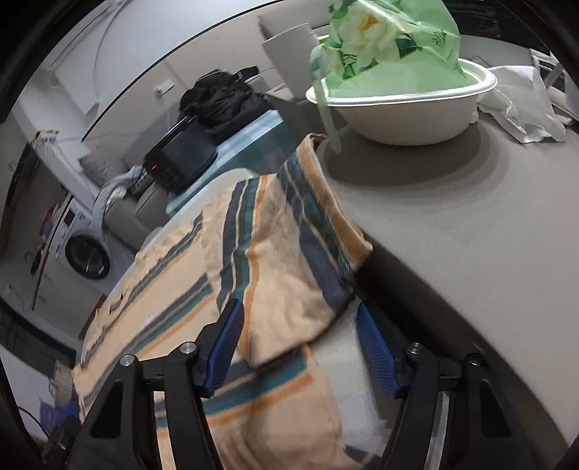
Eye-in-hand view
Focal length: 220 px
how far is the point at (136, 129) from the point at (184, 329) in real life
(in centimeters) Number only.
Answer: 217
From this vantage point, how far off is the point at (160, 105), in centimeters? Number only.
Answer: 144
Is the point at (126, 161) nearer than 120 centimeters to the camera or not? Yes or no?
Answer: no
